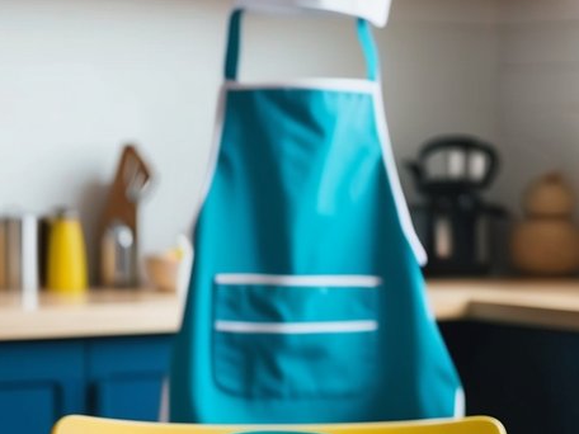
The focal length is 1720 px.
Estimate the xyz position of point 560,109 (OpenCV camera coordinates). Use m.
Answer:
(0.67, -0.26, 4.27)

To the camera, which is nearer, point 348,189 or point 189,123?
point 348,189

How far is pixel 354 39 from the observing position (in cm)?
427

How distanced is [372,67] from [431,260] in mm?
1443

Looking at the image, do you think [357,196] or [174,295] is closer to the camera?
[357,196]

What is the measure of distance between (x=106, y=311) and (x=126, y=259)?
648 mm

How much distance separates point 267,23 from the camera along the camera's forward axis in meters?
4.21

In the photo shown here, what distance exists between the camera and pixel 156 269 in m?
3.69

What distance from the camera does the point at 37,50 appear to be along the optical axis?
394 cm

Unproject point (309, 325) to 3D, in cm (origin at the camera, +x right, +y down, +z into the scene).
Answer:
(3, 17, 273)

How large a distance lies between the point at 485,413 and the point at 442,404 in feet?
2.95

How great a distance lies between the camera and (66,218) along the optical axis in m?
3.85

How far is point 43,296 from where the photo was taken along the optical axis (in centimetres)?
366

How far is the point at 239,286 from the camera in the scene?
2.74m

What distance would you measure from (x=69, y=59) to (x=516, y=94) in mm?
1175

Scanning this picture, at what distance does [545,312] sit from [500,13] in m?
1.35

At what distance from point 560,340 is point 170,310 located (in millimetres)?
756

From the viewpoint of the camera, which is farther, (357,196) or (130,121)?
(130,121)

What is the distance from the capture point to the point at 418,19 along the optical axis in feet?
14.3

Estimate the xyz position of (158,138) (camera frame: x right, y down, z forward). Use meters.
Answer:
(-0.31, -0.18, 4.06)

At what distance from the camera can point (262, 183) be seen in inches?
109
